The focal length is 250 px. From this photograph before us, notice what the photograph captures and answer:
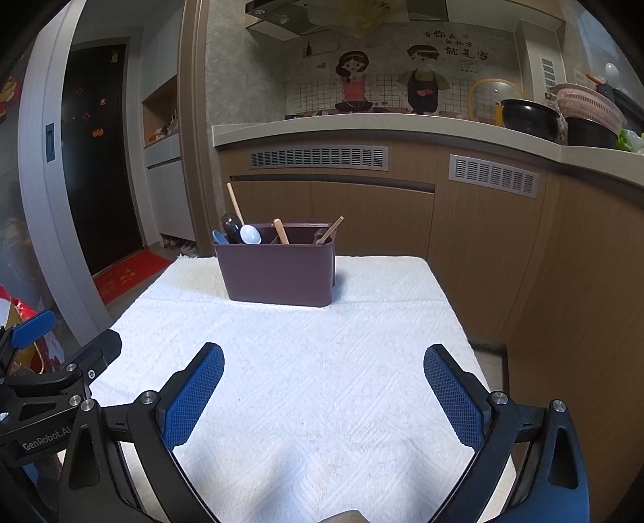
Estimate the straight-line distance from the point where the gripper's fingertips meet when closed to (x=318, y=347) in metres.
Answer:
0.19

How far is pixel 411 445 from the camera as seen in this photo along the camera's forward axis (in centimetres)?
18.4

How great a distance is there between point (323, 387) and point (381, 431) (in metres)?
0.08

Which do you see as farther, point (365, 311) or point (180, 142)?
point (180, 142)

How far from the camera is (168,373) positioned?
0.26 m

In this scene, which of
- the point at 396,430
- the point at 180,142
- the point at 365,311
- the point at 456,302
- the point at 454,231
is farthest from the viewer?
the point at 180,142

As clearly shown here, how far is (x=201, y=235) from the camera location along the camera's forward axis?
114.2 centimetres

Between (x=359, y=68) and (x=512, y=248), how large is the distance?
118.8 cm

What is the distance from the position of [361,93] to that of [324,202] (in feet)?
2.56

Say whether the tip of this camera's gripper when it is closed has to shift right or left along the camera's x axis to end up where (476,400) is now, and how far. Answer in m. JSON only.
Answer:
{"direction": "right", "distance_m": 0.051}

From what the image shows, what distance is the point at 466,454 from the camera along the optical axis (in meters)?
0.16

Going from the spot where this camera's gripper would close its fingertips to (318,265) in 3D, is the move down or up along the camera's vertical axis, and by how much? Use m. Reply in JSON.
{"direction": "up", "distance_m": 0.048}

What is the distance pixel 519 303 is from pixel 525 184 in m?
0.41

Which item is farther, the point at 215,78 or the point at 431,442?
the point at 215,78

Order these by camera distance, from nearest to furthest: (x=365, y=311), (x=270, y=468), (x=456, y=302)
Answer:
(x=270, y=468)
(x=365, y=311)
(x=456, y=302)

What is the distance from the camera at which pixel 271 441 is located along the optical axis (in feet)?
0.64

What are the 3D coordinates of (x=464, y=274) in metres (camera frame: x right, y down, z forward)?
(0.478, 0.005, 0.744)

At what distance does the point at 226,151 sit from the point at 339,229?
2.137 feet

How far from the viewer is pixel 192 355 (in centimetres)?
29.3

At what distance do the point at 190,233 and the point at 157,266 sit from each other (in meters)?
0.40

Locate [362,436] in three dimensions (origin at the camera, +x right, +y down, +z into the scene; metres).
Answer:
(0.038, 0.157, 0.200)

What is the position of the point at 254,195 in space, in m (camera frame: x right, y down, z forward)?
(-0.300, -0.340, 1.023)

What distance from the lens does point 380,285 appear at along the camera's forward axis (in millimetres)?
428

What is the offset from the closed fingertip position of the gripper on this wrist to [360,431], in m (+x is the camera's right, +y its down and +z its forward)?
(0.036, 0.118, 0.076)

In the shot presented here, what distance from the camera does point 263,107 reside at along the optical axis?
3.813 ft

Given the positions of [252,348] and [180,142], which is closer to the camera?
[252,348]

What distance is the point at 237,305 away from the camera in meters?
0.39
